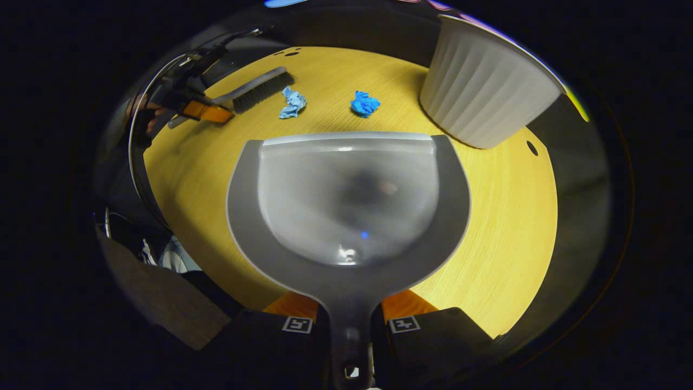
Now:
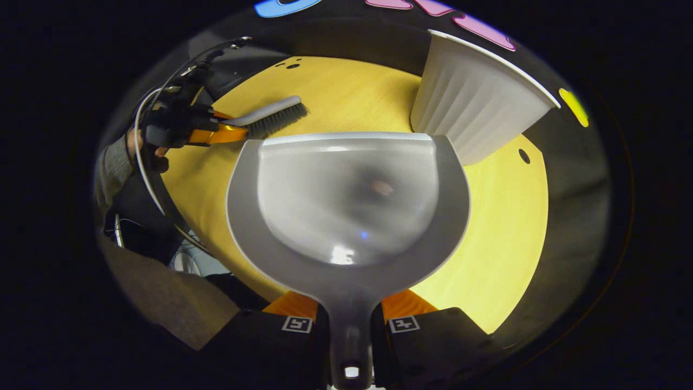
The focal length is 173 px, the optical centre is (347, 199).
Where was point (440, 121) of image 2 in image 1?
[453, 103]
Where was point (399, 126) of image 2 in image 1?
[408, 108]
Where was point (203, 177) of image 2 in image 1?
[187, 163]
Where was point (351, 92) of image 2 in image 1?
[353, 77]
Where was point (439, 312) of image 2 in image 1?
on the gripper
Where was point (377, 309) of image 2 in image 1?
on the gripper
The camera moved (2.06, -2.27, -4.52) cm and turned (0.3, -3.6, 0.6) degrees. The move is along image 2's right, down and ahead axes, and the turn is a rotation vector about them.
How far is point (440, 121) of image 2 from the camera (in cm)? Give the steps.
Same point in image 1: (453, 103)
Lens distortion: too large to triangulate
Depth by eye ≈ 21.8 cm
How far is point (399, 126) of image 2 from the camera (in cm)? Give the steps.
Same point in image 1: (408, 108)
Lens distortion: too large to triangulate
Depth by eye ≈ 31.5 cm
